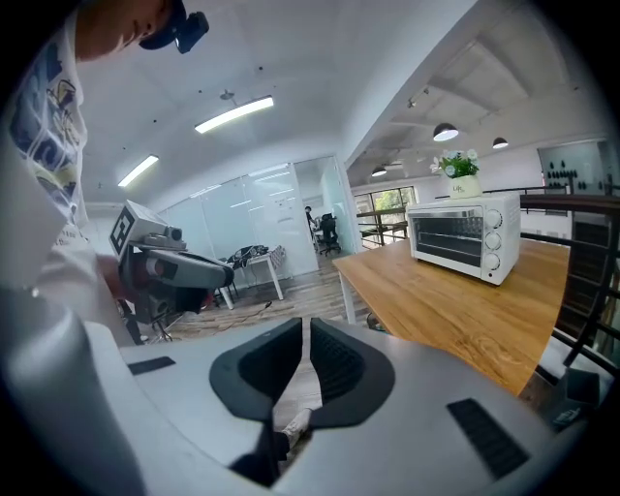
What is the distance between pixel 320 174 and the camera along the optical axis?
11.970 feet

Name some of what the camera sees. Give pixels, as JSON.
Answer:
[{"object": "toaster oven", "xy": [464, 235]}]

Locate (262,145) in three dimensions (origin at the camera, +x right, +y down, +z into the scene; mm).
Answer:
(-1023, -2198, 2757)

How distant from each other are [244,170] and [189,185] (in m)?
1.51

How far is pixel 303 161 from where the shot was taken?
2916 mm

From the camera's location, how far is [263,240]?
3171mm

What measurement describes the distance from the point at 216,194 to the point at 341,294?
3.39 m

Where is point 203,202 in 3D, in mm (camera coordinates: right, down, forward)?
(-2500, -1027, 2976)

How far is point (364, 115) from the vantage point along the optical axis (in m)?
1.67

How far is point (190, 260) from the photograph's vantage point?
0.13 m

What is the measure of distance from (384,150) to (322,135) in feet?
10.02

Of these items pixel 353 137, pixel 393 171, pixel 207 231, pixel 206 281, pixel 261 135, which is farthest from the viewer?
pixel 393 171

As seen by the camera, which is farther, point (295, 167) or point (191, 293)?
point (295, 167)

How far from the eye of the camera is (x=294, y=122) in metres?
2.57

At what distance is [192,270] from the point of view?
0.13 metres

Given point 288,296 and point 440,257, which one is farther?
point 288,296

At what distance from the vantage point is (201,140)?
7.575ft

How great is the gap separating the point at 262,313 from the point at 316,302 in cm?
85.2
